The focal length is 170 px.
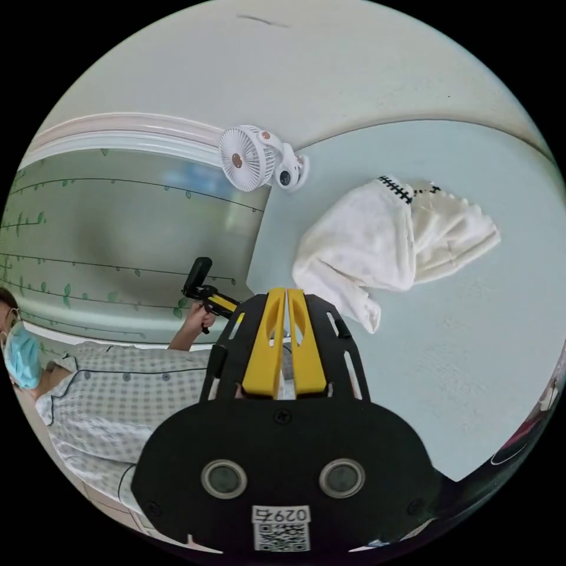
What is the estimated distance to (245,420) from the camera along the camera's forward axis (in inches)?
1.69

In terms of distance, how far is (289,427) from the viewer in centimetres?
4.1

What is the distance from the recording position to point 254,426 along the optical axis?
4.1cm
